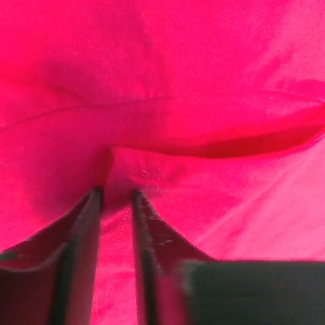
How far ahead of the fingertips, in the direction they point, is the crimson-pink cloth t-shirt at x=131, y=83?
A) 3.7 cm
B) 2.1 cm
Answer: B
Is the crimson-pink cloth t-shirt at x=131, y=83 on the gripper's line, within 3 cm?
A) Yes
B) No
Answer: B
